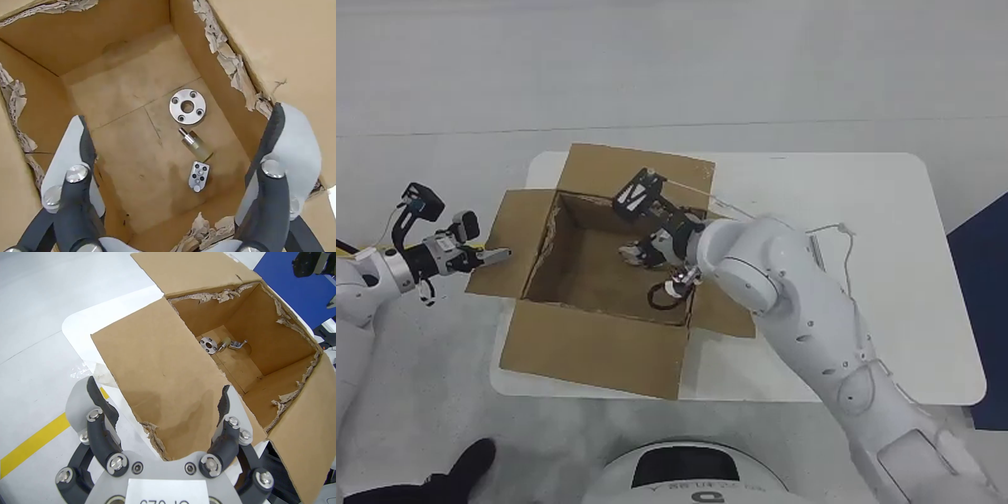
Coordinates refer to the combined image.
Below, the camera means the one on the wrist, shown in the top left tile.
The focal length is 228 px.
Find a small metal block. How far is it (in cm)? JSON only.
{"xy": [200, 177], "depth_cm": 33.1}
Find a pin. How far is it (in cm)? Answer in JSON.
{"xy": [194, 143], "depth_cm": 34.3}
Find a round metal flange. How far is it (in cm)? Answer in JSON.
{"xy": [187, 106], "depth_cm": 36.1}
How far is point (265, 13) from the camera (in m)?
0.224
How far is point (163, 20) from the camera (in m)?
0.373
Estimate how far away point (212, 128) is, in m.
0.360
